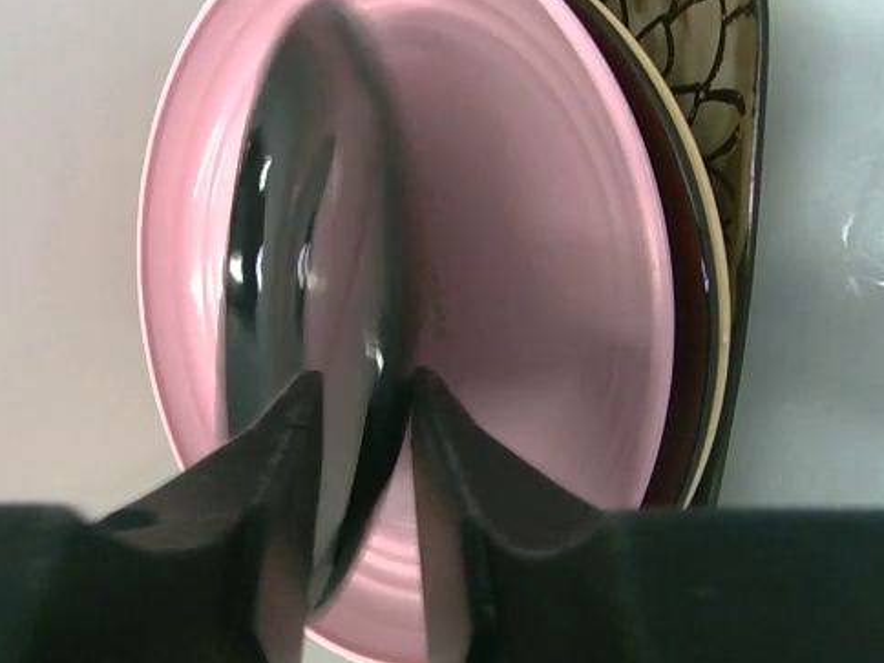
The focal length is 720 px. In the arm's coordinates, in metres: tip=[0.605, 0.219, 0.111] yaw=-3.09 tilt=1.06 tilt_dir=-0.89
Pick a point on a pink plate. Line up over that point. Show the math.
Pink plate: pixel (537, 221)
Where the gripper would land: (366, 385)
Gap right in the image ≈ 0.010 m
Gap up in the image ≈ 0.035 m
Image right, in the arm's axes = (cos(yaw), sin(yaw)) = (cos(-3.09), sin(-3.09)) = (-0.999, -0.052)
Image up, in the arm's axes = (-sin(yaw), cos(yaw)) = (0.052, -0.999)
Move = gap right × image right + gap up × image up = 0.010 × (-0.999, -0.052) + 0.035 × (0.052, -0.999) = (-0.008, -0.035) m
New position = tip + move = (0.605, 0.219) + (-0.008, -0.035) = (0.597, 0.184) m
Distance to move = √((-0.008)² + (-0.035)²) = 0.036 m
Lined up before moving (within 0.02 m)? 0.036 ≥ 0.02, so no
